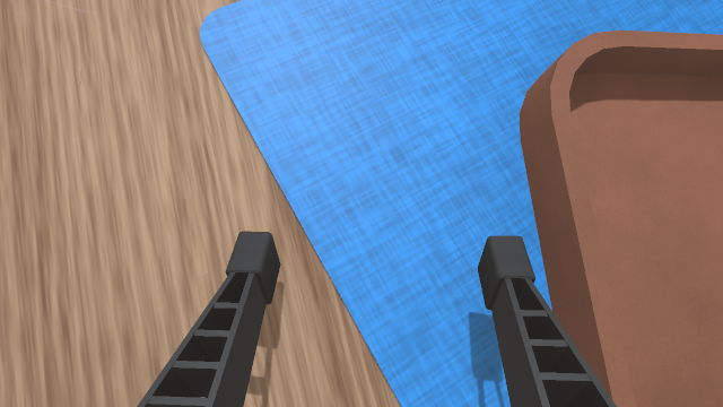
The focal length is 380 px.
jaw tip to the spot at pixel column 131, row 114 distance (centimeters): 10.6
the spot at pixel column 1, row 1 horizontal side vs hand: left
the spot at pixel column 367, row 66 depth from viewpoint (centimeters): 16.2
